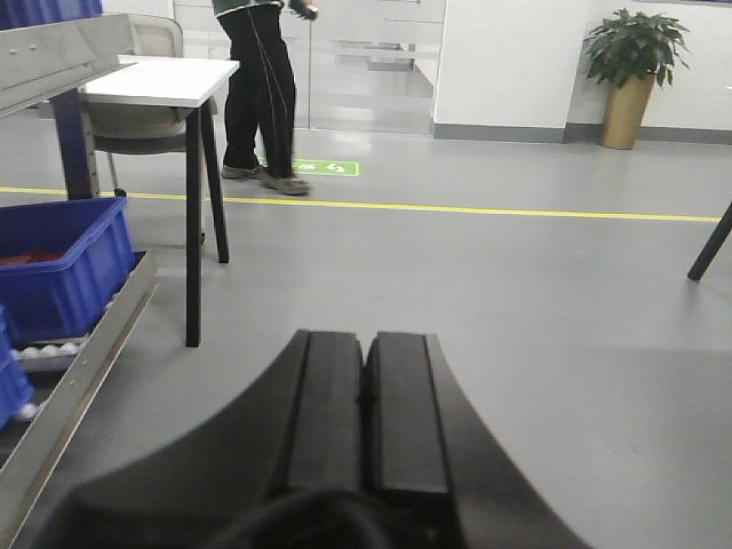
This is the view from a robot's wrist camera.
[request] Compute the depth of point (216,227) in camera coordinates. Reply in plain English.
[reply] Along the camera's viewing axis, point (216,227) is 6.7 feet out.
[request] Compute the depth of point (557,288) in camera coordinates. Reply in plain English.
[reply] Along the camera's viewing axis, point (557,288) is 6.9 feet out.
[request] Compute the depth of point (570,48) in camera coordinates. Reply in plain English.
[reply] Along the camera's viewing axis, point (570,48) is 12.7 feet out.
